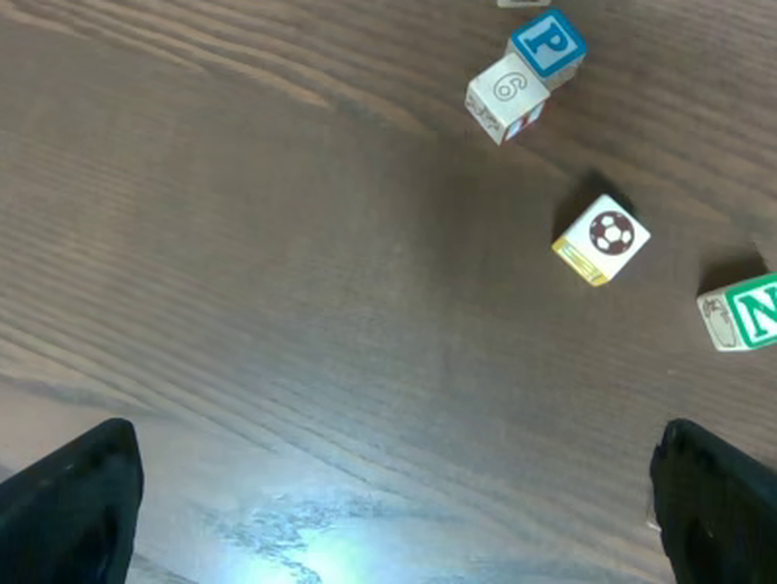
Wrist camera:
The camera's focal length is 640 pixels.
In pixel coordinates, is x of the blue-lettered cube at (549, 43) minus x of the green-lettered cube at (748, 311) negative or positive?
Negative
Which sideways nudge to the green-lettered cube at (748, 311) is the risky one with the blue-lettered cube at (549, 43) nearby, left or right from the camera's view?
Left
